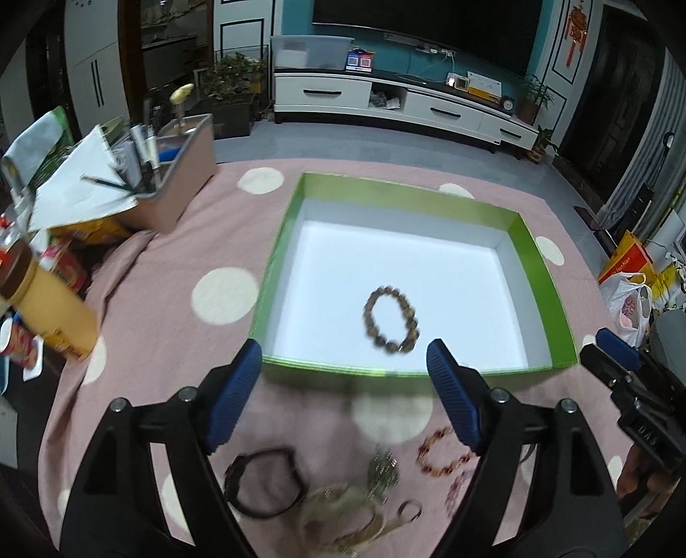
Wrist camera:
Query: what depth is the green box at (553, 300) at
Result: 20.7 cm.
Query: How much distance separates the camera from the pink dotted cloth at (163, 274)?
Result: 25.5 cm.
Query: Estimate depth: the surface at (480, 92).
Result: 149.1 cm.
